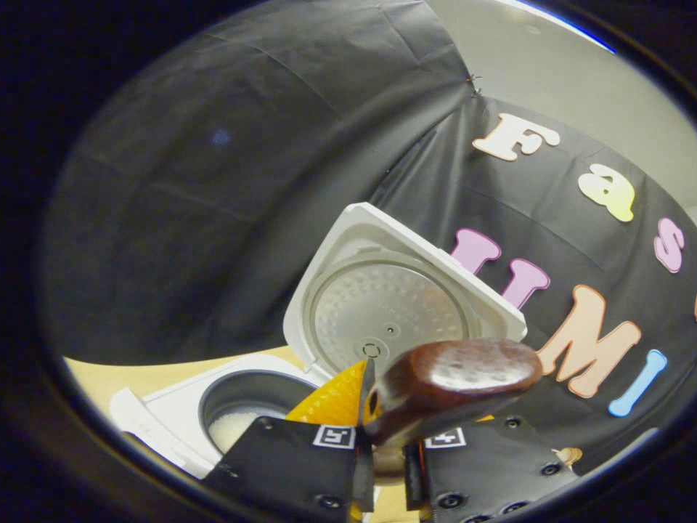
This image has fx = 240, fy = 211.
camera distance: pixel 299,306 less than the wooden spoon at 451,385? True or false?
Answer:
False.
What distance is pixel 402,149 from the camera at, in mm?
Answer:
666 mm.
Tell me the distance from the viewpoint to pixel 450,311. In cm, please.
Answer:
17.7 cm.
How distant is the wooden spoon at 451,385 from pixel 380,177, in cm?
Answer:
72.1 cm.
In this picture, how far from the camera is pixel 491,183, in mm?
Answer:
605 mm.
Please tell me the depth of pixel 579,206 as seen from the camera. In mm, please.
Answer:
437 mm.
